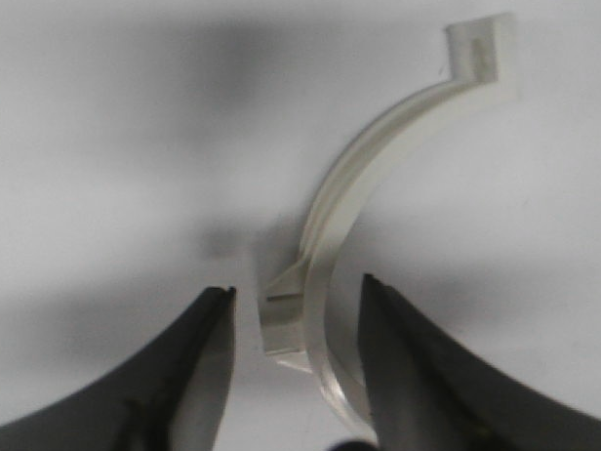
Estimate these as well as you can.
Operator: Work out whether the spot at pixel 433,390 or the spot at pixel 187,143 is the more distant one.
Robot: The spot at pixel 187,143.
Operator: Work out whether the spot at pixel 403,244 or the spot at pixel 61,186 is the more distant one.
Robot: The spot at pixel 403,244.
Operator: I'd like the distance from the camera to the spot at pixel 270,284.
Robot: Roughly 13.9 centimeters.
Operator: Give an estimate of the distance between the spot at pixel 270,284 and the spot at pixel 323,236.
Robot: Roughly 2.2 centimeters.
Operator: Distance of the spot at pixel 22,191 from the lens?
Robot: Roughly 13.0 centimeters.
